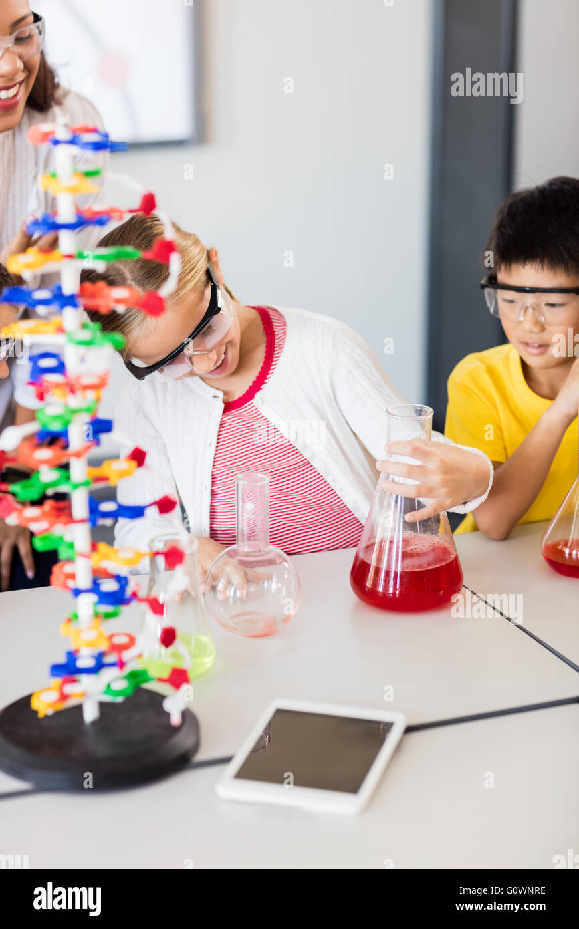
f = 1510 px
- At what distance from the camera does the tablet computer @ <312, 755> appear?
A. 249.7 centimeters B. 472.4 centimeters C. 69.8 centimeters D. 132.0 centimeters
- D.
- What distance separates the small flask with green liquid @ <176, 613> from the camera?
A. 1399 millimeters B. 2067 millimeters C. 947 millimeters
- A.
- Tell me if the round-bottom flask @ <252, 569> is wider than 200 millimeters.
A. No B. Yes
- A.
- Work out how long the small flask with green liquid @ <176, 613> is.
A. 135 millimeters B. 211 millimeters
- A.
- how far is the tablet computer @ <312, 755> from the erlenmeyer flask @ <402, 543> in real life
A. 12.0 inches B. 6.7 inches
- A.
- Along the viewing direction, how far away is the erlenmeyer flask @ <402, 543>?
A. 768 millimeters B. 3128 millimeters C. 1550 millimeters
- C.
